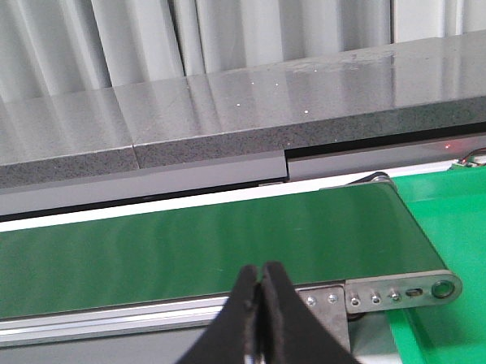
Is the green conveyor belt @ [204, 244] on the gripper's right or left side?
left
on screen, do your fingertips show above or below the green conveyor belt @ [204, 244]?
below
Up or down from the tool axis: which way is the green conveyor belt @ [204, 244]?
down
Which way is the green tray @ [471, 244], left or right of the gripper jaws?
right
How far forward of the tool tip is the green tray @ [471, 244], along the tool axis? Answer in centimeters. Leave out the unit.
27
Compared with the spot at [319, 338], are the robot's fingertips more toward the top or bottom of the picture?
top
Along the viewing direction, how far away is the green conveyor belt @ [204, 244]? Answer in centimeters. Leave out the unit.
37
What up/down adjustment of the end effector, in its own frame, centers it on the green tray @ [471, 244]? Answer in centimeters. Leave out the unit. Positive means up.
-13
